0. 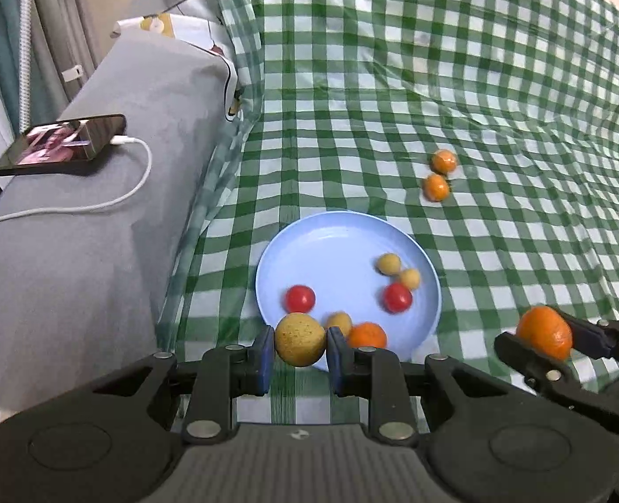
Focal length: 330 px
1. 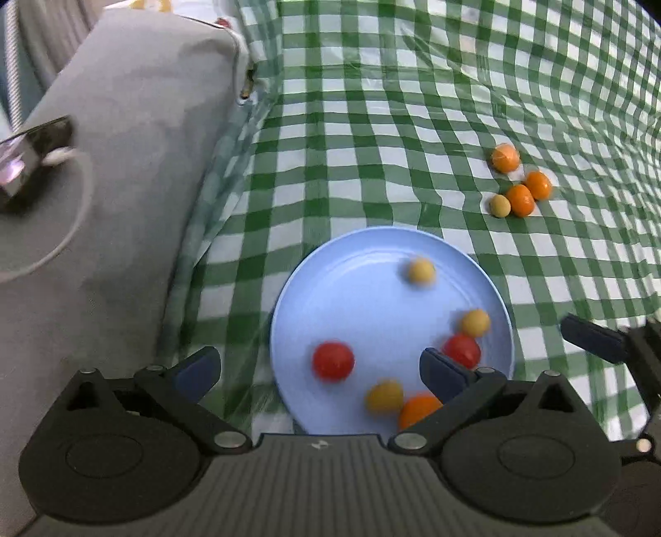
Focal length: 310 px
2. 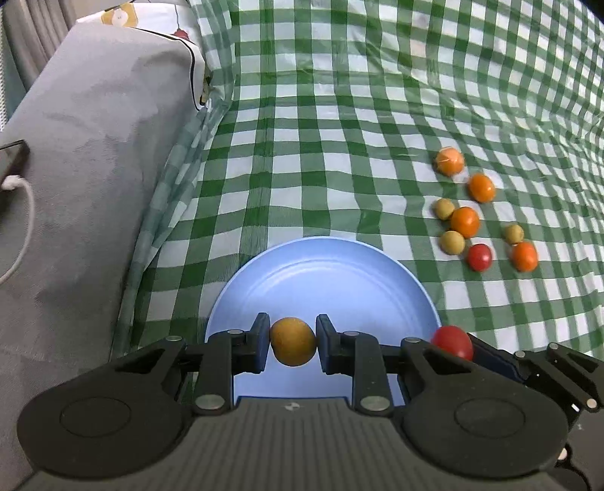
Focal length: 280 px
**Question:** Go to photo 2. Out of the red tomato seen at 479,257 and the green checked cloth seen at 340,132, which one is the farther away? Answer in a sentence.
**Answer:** Looking at the red tomato seen at 479,257 and the green checked cloth seen at 340,132, the one further back is the green checked cloth.

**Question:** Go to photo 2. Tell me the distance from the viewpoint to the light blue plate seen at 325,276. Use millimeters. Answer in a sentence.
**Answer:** The light blue plate seen at 325,276 appears at a camera distance of 252 mm.

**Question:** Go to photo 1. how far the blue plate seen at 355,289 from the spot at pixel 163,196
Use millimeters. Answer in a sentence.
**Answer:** A straight line from the blue plate seen at 355,289 to the spot at pixel 163,196 would be 175 mm long.

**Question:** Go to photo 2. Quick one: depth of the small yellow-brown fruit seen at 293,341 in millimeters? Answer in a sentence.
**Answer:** The depth of the small yellow-brown fruit seen at 293,341 is 126 mm.

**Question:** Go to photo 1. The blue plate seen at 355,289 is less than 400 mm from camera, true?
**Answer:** Yep.

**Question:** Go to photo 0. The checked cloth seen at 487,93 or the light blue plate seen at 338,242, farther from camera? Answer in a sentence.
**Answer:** Depth comparison of the checked cloth seen at 487,93 and the light blue plate seen at 338,242: the farther is the checked cloth.

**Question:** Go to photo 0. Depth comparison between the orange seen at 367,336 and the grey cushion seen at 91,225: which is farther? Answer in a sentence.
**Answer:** As for the orange seen at 367,336 and the grey cushion seen at 91,225, the farther away is the orange.

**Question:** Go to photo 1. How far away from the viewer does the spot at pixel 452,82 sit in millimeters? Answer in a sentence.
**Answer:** The camera sees the spot at pixel 452,82 at a depth of 394 mm.

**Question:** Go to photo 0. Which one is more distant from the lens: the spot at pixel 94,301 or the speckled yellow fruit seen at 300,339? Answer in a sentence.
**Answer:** Of the spot at pixel 94,301 and the speckled yellow fruit seen at 300,339, the one with the larger depth is the spot at pixel 94,301.

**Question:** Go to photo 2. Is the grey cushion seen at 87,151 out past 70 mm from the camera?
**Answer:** Yep.

